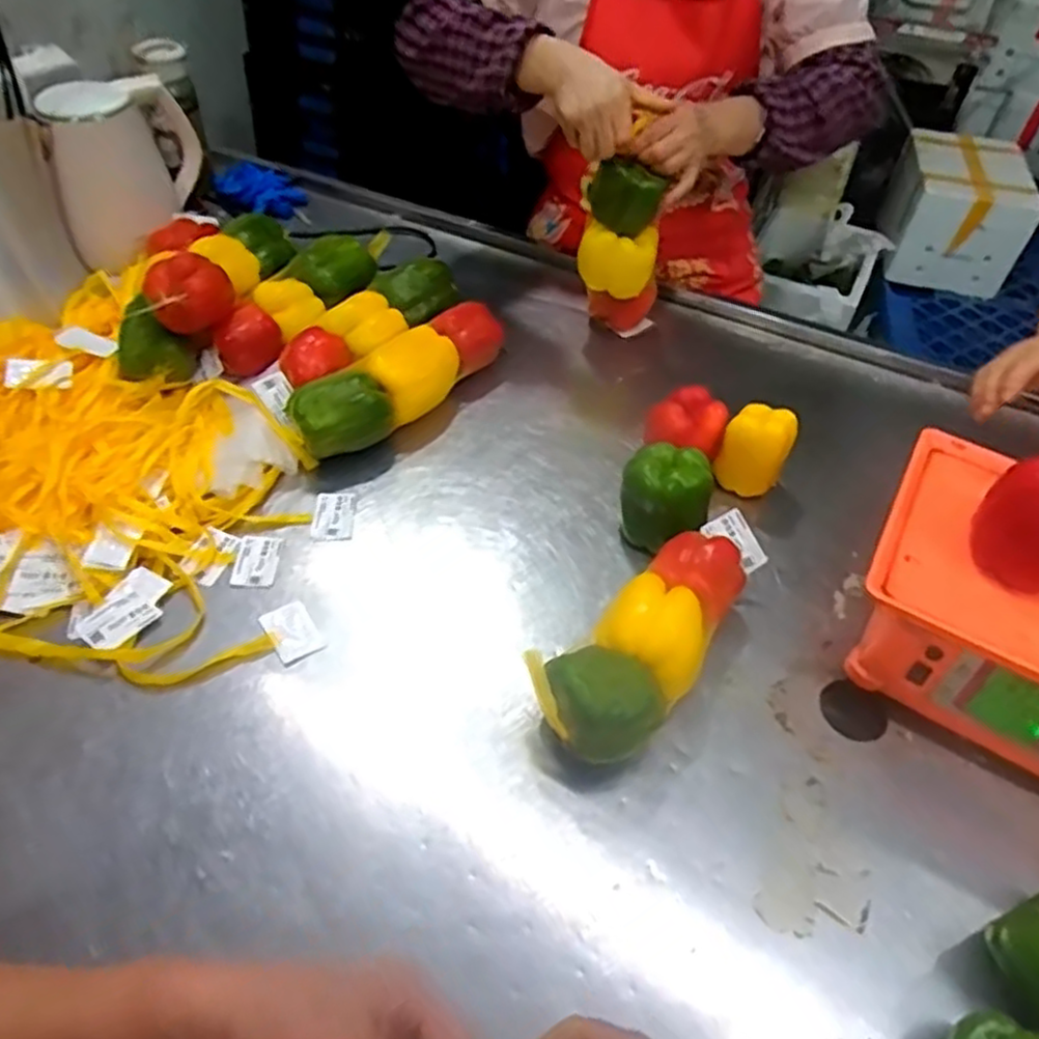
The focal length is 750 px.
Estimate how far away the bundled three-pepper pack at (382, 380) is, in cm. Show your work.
Edges: (299, 436), (502, 326)
Actual size ≈ 27.1 cm
Apparent size = √((502 − 299)² + (436 − 326)²) = 231 px
Depth = focal length × actual size / apparent size = 750 × 27.1 / 231 = 88.0 cm
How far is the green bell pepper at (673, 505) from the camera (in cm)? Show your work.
Edges: (655, 442), (655, 553)
Actual size ≈ 11.2 cm
Apparent size = 553 − 442 = 111 px
Depth = focal length × actual size / apparent size = 750 × 11.2 / 111 = 75.7 cm
